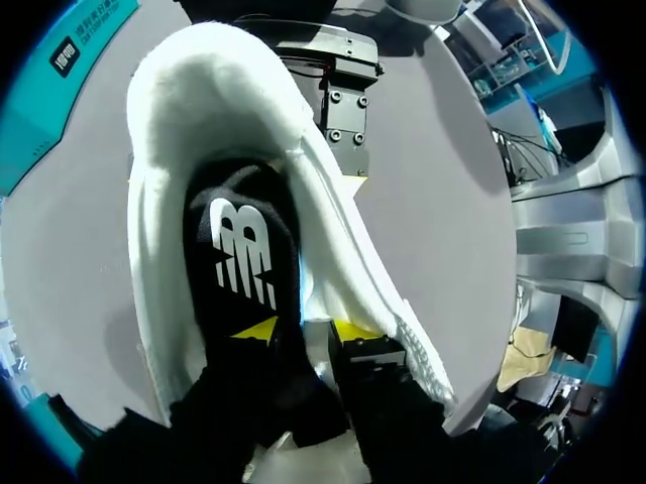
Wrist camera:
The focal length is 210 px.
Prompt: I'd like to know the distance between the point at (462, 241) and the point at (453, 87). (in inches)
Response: 9.0 inches

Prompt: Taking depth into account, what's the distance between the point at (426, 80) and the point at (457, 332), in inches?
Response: 12.0 inches

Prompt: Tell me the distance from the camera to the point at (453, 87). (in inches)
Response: 7.8 inches

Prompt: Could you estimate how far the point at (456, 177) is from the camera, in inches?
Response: 7.2 inches

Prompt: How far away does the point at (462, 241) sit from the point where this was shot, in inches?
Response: 7.2 inches

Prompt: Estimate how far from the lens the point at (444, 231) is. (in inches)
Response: 7.0 inches

